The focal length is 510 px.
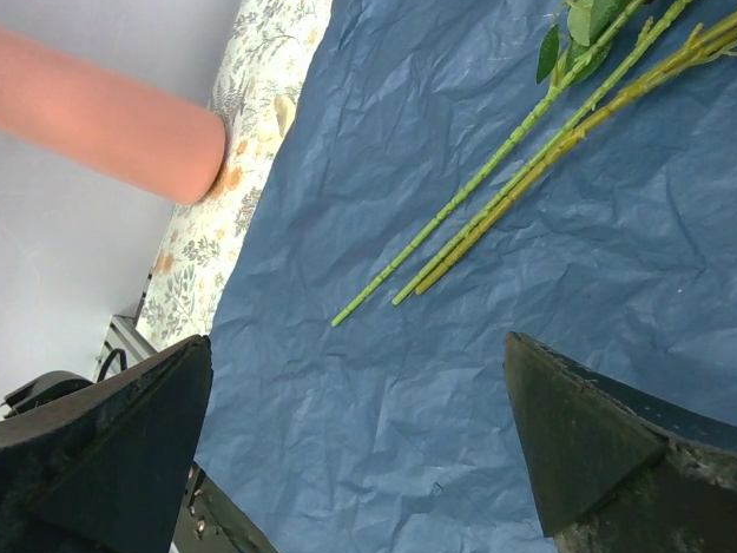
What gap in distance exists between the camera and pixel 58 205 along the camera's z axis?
27.82 inches

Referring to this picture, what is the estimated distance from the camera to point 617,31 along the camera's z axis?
0.248 metres

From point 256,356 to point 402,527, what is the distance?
0.205 metres

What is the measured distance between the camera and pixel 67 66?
0.513 m

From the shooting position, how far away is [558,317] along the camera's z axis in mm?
264

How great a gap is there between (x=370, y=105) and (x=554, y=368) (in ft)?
1.138

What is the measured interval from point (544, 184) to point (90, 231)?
68.1 centimetres

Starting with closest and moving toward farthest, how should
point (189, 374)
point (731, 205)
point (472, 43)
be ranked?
1. point (189, 374)
2. point (731, 205)
3. point (472, 43)

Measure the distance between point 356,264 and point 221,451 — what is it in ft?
0.693

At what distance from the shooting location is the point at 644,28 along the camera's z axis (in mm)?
256

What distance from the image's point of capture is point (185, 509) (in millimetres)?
484

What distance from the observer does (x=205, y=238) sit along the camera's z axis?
0.606 m

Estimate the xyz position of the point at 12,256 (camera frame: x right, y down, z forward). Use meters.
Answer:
(-0.490, -0.028, 0.686)

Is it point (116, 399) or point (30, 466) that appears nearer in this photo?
point (30, 466)

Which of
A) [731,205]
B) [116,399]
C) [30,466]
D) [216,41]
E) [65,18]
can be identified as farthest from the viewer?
[216,41]

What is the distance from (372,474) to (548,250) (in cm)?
18.1

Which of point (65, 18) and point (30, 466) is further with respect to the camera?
point (65, 18)

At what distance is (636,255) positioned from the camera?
0.798 ft

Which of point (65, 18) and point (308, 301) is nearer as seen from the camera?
point (308, 301)

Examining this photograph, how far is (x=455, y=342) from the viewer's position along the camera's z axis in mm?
310

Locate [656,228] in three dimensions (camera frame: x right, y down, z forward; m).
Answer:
(0.134, -0.023, 0.240)

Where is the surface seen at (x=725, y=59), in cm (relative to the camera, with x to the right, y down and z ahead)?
(16.3, -9.9, 23.4)

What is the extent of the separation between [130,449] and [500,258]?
24.0 centimetres
